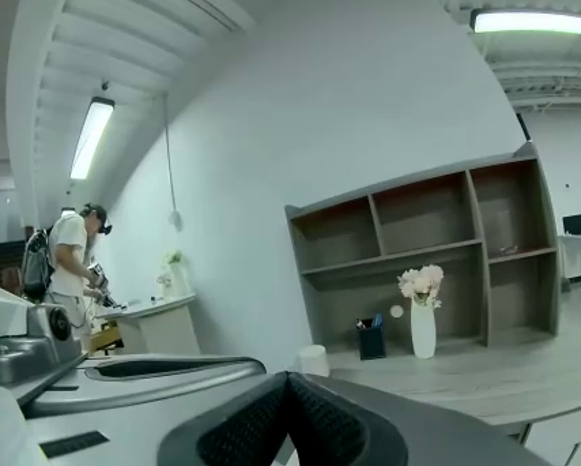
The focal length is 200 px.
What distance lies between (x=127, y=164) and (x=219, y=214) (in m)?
1.822

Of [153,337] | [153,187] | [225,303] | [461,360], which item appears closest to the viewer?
[461,360]

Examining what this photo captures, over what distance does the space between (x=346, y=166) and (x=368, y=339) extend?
25.73 inches

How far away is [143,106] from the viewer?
5.560ft

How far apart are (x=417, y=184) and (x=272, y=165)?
64.1 cm

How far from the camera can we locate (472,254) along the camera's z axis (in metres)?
0.542

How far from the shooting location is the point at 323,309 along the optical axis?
818 mm

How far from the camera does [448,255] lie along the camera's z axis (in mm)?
598

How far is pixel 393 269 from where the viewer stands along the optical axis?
2.268ft

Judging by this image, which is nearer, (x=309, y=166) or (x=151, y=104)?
(x=309, y=166)

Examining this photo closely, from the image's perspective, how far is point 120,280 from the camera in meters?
2.083

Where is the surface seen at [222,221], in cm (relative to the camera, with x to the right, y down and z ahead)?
(-39.1, -7.4, 116.6)

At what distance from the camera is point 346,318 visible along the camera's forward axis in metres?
0.779

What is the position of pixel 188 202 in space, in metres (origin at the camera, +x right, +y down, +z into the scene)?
(-0.695, -0.227, 1.349)

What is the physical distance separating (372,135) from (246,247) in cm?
77.4

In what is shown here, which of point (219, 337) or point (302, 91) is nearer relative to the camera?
point (302, 91)

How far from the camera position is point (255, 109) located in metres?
1.061
